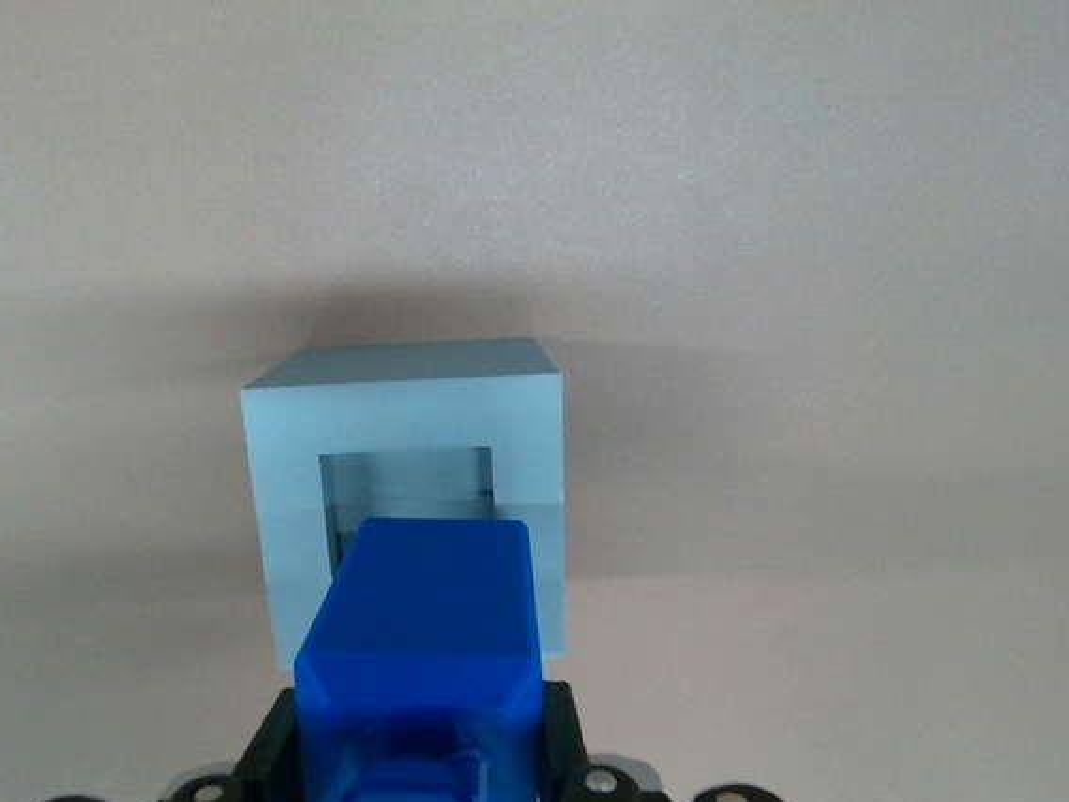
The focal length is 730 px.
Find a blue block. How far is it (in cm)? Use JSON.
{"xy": [418, 667], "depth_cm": 13.4}
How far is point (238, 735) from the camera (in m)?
0.320
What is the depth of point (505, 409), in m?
0.201
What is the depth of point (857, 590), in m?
0.305
